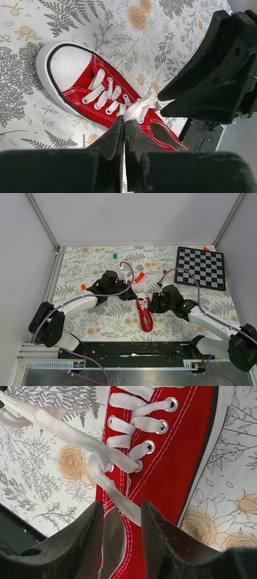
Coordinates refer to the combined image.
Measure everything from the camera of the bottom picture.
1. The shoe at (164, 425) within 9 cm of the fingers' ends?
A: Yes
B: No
A: Yes
